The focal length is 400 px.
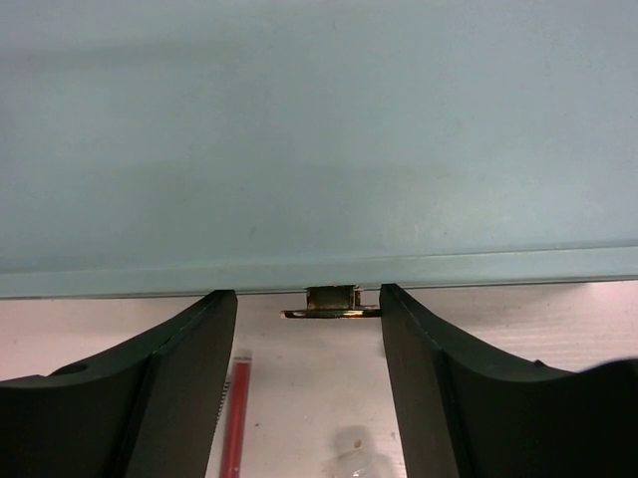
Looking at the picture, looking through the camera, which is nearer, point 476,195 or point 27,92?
point 476,195

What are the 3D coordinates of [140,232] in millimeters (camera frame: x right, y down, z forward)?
(-59, -3, 129)

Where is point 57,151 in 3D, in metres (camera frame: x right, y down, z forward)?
(-0.093, -0.032, 0.138)

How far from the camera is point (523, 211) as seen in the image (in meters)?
0.112

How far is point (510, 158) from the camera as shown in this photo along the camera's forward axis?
11.7 cm

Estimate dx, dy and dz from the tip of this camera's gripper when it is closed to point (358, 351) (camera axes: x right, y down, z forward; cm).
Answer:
(3.1, 5.6, 12.2)

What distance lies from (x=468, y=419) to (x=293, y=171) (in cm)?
8.7

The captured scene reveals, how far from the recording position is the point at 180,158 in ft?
0.433

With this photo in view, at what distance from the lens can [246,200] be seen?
126 mm

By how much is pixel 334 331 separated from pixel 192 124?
0.598 ft

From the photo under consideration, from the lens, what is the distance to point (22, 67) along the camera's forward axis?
14.7 centimetres

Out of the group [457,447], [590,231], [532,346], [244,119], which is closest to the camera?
[457,447]

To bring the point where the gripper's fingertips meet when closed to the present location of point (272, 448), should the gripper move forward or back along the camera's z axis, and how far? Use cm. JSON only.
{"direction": "forward", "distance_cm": 12.0}

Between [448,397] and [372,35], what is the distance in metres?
0.114

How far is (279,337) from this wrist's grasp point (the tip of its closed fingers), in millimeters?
141

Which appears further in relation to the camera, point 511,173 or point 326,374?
point 326,374

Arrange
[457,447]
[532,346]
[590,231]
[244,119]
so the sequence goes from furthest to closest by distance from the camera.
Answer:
[532,346] → [244,119] → [590,231] → [457,447]

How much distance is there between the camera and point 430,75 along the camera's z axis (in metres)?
0.126

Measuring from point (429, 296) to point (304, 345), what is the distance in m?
0.093

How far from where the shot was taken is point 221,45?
0.137m

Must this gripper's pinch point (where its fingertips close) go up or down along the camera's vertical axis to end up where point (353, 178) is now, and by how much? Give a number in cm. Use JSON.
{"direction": "up", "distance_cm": 3.9}

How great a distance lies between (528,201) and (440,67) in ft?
0.168

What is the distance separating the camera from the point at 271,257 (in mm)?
121

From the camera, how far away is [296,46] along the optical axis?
5.26 inches

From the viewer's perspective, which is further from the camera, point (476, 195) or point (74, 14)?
point (74, 14)

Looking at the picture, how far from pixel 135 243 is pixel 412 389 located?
0.096 meters

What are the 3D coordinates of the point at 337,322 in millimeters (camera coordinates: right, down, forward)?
(11, 56, 276)
